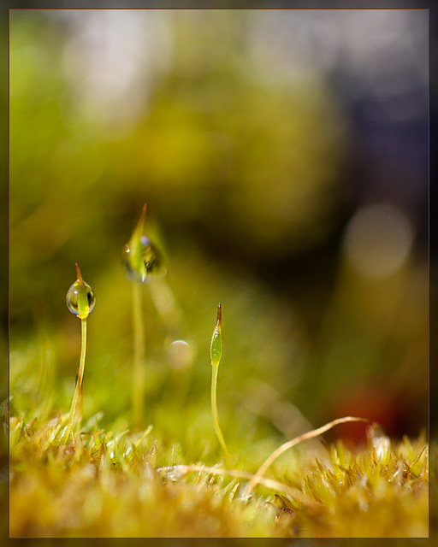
Please tell me the depth of the curved straw strand at <245, 476> as seen from the camera. (Unit: m)
0.03 m.
How far apart are the thin green stalk at <215, 370> and the moss sporophyte at <139, 273> in real space, point to point (m)?
0.01 m.
